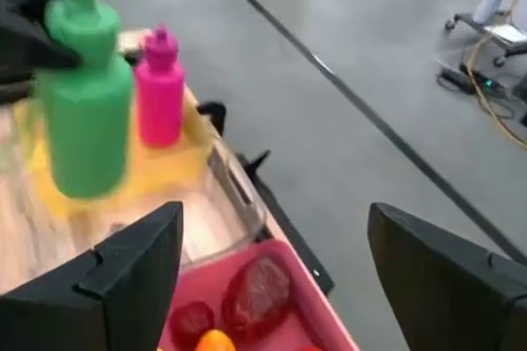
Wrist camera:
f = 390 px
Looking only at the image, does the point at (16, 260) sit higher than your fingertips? no
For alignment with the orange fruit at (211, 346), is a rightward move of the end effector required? no
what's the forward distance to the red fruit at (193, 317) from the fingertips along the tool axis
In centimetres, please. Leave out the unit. 24.2
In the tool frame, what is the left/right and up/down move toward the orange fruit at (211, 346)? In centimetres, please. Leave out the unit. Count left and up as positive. 4.0, -27.3
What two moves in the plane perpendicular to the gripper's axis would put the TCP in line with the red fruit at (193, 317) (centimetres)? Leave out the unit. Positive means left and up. 6.2, -26.8
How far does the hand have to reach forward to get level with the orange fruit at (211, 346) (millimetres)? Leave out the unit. 207
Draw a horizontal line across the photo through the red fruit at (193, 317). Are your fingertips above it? yes
